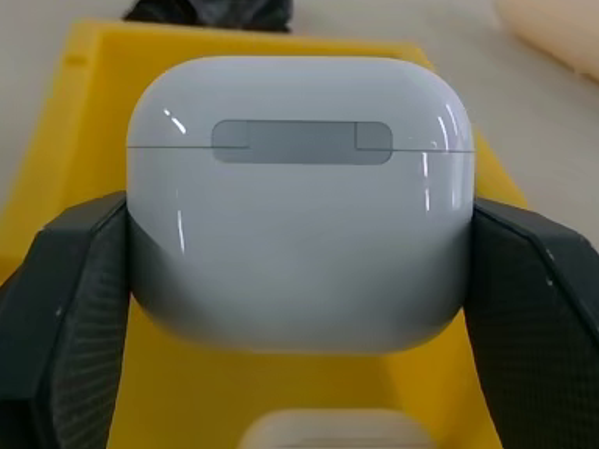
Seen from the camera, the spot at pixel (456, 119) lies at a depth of 8.9 centimetres.
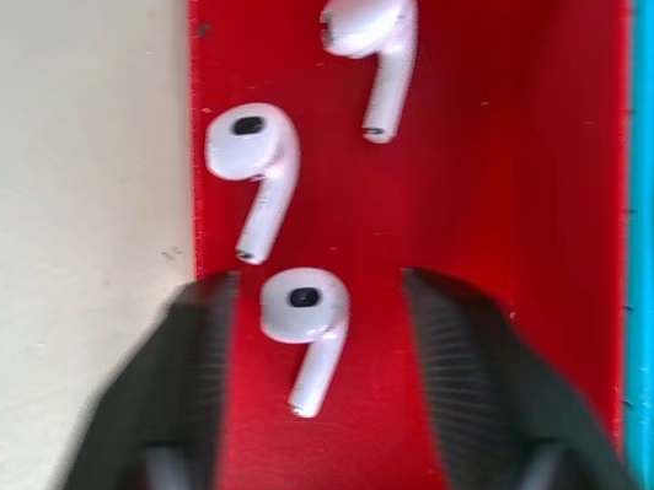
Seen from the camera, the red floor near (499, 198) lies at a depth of 11.0 centimetres.
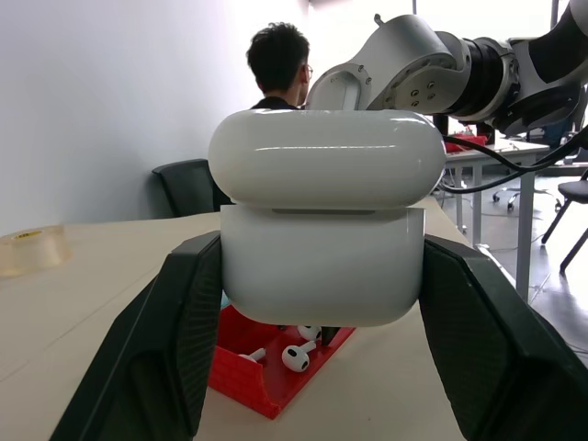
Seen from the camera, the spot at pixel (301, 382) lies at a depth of 24.3 centimetres.
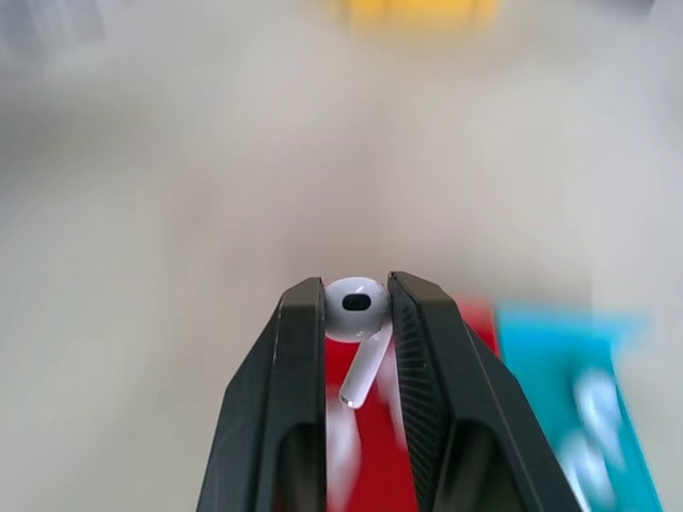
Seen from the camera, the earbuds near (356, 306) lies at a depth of 9.8 centimetres.
